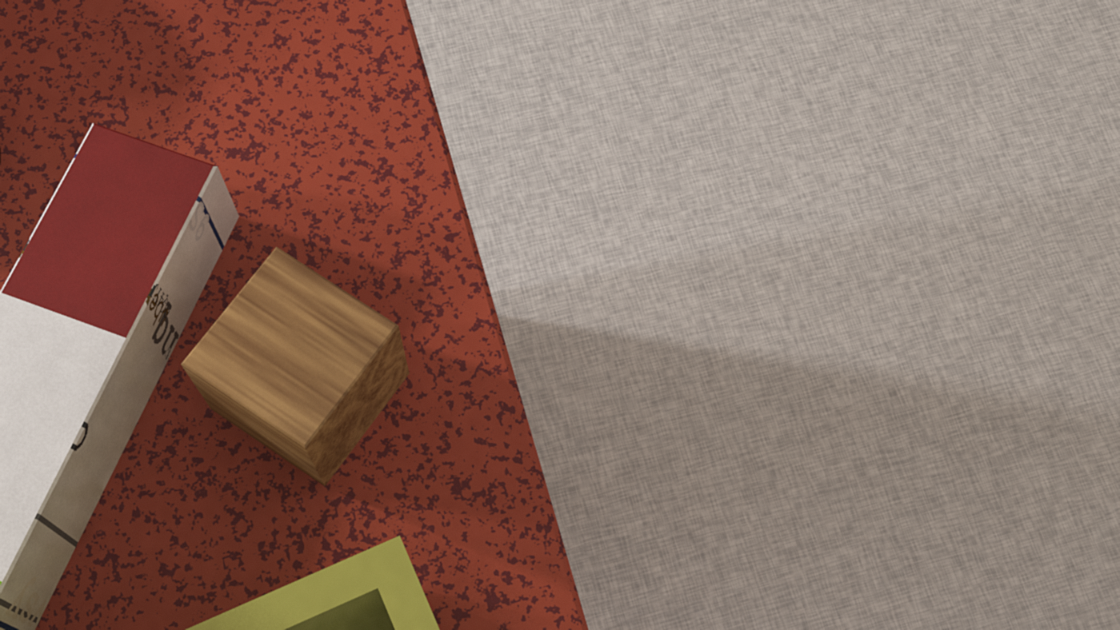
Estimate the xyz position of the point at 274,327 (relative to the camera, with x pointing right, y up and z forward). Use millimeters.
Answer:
(-82, -4, 416)

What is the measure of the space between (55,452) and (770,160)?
3.815 ft

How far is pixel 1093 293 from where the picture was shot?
1449 mm

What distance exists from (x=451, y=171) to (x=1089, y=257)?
1134 millimetres

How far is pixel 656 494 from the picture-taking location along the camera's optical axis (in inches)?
53.66

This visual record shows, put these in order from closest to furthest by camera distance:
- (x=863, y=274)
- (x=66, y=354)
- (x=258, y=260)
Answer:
1. (x=66, y=354)
2. (x=258, y=260)
3. (x=863, y=274)

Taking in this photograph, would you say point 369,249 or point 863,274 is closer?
point 369,249

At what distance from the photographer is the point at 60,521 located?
0.417 metres

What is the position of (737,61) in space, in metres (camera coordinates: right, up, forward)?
(0.189, 0.271, 1.536)

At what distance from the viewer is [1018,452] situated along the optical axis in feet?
4.550

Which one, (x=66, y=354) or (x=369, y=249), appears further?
(x=369, y=249)

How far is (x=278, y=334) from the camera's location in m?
0.415

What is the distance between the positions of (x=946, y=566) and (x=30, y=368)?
1.085m

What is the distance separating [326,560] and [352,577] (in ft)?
0.260

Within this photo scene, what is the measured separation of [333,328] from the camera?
0.416 metres

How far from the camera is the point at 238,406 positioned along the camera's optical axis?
0.413m

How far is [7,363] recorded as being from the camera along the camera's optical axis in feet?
1.367

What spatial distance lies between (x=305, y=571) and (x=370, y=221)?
117mm

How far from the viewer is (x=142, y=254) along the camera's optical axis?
0.430 meters

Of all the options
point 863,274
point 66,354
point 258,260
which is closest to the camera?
point 66,354

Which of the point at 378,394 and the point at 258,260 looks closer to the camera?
the point at 378,394

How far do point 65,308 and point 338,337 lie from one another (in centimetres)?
8.3

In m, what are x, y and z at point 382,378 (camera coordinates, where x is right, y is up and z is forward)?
(-0.054, -0.019, 0.433)
